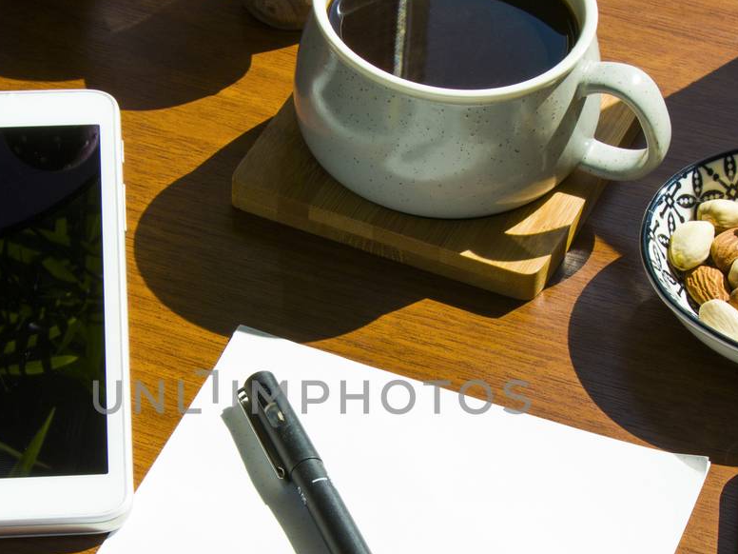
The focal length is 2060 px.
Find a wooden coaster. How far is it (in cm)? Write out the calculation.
Pixel: (409, 237)
Edges: (232, 188), (576, 230)
Size in the image = sqrt((576 - 232)^2 + (230 - 188)^2) = 347 px
True size ≈ 13.1 cm
Distance from the camera = focal length * true size / size in the image = 2060 * 13.1 / 347 = 77.8 cm
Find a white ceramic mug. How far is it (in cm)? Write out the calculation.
Pixel: (464, 123)
Edges: (300, 65), (670, 126)
Size in the image = sqrt((670 - 300)^2 + (126 - 65)^2) = 375 px
True size ≈ 13.7 cm
Distance from the camera = focal length * true size / size in the image = 2060 * 13.7 / 375 = 75.3 cm
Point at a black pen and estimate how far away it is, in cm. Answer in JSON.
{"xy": [350, 552], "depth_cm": 69.9}
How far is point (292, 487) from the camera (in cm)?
73.0
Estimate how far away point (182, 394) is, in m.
0.752
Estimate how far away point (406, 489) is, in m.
0.729
